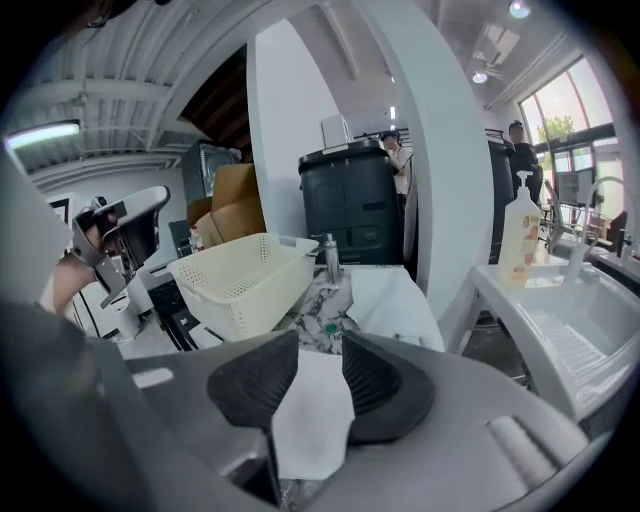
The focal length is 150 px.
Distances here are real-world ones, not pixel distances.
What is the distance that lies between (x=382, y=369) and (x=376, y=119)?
7.033 m

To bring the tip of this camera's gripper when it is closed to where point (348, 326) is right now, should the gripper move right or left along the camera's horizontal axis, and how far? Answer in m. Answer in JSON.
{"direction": "right", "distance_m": 0.105}

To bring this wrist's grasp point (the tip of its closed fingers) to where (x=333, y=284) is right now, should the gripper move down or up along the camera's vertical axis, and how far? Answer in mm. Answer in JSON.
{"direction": "down", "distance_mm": 48}

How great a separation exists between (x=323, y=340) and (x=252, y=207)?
975 millimetres

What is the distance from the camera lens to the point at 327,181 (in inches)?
30.27

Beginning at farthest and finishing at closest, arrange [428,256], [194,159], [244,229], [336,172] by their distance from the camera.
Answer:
1. [194,159]
2. [244,229]
3. [336,172]
4. [428,256]

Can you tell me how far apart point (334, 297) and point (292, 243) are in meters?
0.236

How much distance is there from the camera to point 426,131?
306 mm

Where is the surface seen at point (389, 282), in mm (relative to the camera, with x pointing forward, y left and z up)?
(385, -190, -74)

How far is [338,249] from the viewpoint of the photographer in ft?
2.823

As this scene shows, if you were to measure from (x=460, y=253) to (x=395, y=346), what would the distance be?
1.609ft

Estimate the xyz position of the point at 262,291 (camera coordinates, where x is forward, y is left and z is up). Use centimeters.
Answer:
(25.6, 10.2, -6.5)

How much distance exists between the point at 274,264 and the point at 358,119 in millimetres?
6758

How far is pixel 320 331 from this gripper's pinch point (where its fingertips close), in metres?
0.445

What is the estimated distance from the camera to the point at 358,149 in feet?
2.079

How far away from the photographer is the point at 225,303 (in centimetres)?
19.6

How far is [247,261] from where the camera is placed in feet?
1.607

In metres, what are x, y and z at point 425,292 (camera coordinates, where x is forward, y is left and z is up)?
(0.469, -0.380, -0.134)

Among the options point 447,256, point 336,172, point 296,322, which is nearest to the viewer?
point 447,256

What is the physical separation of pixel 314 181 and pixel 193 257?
70.7 cm

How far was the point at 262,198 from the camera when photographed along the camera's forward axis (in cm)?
89.4

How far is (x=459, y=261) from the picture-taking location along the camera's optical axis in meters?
0.373

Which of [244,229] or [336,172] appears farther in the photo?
[244,229]

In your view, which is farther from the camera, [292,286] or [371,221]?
[371,221]

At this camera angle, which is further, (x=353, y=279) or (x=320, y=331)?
(x=320, y=331)

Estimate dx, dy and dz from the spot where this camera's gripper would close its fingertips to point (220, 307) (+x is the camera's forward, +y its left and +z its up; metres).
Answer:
(0.105, 0.152, -0.031)

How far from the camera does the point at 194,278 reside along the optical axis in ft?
1.035
